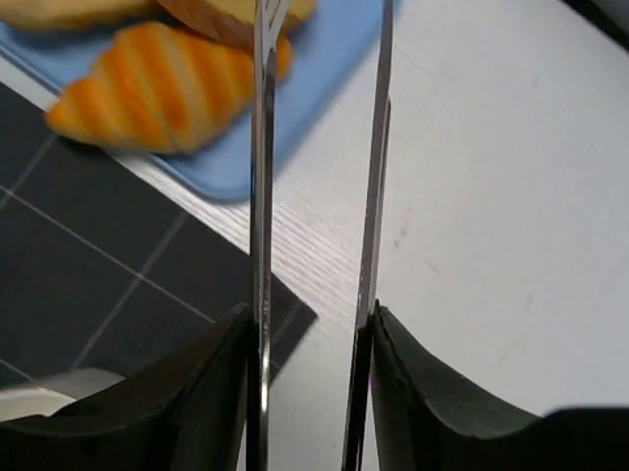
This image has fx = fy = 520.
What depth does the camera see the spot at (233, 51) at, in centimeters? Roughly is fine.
32
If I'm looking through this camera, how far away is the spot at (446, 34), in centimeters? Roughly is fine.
38
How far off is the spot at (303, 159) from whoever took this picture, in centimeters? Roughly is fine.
36
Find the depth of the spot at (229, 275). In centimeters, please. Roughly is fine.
34
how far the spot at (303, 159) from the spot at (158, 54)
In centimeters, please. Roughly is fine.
11
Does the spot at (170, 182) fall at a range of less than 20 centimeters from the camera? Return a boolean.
False
